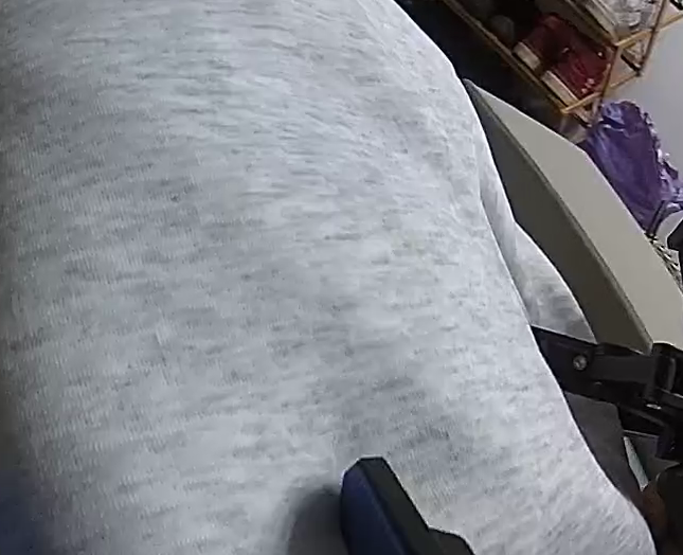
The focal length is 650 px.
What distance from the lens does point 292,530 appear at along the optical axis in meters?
0.112

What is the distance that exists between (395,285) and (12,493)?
0.317 feet

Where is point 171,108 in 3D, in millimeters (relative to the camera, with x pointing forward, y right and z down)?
(145, -38, -40)

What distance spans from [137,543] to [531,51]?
1.597 metres

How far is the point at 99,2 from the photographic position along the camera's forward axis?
0.155m

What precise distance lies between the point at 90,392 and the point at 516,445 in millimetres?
104

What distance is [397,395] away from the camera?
5.57 inches

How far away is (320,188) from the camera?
6.19 inches

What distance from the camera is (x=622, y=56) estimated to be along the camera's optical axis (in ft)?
4.782

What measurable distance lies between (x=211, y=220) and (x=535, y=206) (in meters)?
0.455

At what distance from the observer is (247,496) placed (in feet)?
0.364

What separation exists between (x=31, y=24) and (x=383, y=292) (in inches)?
4.32

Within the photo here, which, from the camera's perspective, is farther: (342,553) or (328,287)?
(328,287)

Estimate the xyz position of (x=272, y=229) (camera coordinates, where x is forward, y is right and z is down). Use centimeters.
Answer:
(14.3, -1.5, -1.1)

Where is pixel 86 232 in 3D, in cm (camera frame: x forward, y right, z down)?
(12.3, -5.0, -0.9)

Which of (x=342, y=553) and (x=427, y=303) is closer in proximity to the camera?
(x=342, y=553)

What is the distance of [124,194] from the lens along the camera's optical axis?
13.0 cm

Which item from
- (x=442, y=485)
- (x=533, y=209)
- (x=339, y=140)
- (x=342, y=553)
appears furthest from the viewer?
(x=533, y=209)

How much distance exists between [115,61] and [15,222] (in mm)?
50

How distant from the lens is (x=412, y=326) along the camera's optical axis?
0.503 feet

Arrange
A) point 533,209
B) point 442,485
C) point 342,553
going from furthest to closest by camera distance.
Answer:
point 533,209 > point 442,485 > point 342,553

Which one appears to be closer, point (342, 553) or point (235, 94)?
point (342, 553)

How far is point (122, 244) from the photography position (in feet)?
0.411
